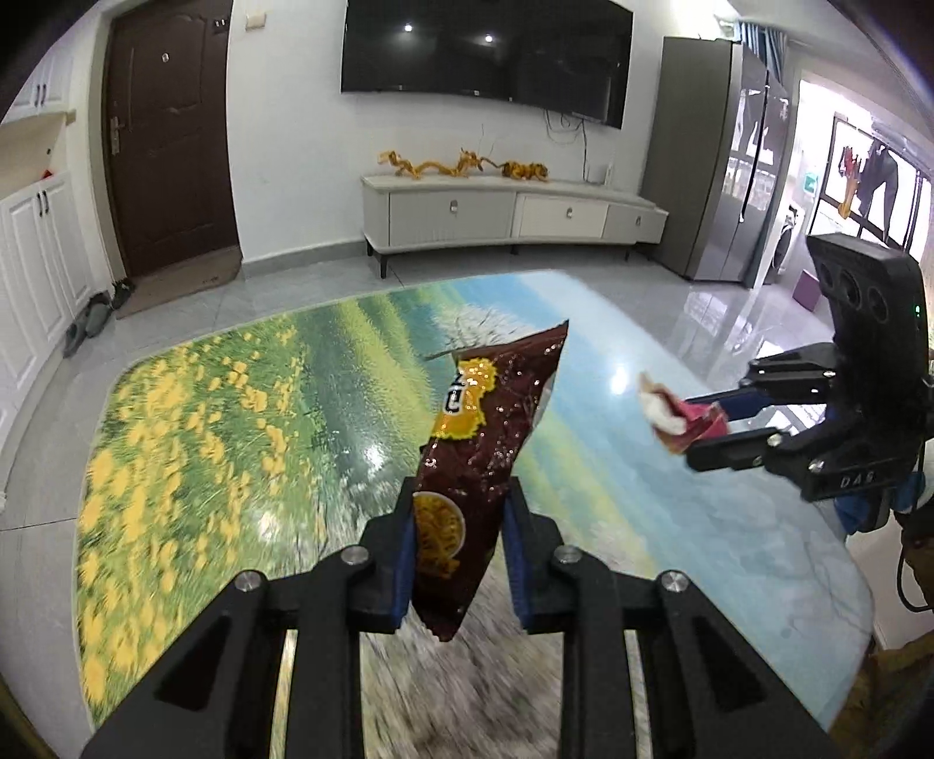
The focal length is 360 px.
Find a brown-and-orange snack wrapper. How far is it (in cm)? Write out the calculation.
Pixel: (484, 422)
Opposite edges: (423, 453), (508, 482)
Apparent span = sqrt((508 - 423)^2 + (482 - 453)^2) = 90 px
Real span: about 2.7 cm
Depth = focal length * real span / apparent span = 360 * 2.7 / 90 = 10.8 cm
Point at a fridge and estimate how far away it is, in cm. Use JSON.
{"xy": [692, 132], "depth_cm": 140.8}
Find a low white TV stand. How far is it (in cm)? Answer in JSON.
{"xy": [429, 212], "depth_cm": 133.7}
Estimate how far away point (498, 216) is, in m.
1.477
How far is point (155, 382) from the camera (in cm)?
25.4
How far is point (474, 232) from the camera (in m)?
1.485
